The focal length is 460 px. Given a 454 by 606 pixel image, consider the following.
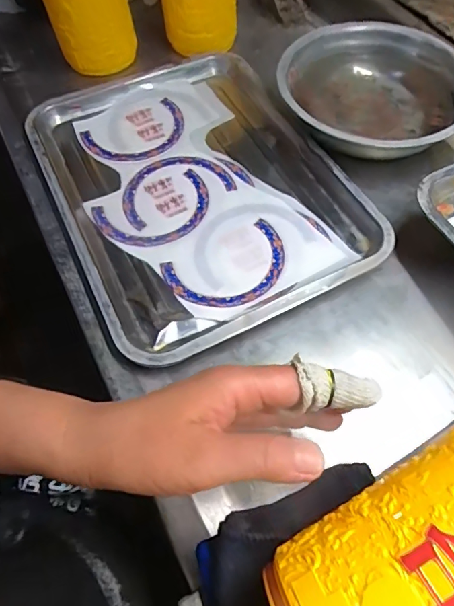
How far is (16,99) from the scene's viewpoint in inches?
21.77

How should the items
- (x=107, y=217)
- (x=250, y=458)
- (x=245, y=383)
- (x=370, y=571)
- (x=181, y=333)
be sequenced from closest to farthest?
(x=370, y=571)
(x=250, y=458)
(x=245, y=383)
(x=181, y=333)
(x=107, y=217)

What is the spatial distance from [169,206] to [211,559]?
31.8 centimetres

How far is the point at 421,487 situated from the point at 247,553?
0.101 meters

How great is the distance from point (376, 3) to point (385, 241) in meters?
0.343

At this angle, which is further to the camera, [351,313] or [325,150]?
[325,150]

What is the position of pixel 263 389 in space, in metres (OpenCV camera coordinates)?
(0.020, 0.046, 0.250)

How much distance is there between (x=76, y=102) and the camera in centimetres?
53.6

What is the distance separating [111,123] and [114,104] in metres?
0.027

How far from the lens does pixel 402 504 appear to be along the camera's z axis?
20.9cm

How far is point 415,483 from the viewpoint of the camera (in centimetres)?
21.4

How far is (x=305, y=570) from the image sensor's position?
0.207 metres

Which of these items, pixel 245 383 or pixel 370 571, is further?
pixel 245 383

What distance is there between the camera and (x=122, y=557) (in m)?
0.387

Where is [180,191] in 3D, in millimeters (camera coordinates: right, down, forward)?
(-47, -115, 478)

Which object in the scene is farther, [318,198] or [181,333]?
[318,198]

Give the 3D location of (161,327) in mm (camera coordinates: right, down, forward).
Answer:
(-54, 19, 387)

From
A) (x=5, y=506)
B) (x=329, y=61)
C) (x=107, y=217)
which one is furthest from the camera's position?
(x=329, y=61)

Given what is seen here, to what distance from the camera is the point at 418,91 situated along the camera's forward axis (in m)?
0.504

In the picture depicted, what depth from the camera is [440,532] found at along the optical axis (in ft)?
0.629

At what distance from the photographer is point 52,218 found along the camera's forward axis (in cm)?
45.9

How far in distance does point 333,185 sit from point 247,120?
156mm

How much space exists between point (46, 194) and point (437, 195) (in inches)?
14.66
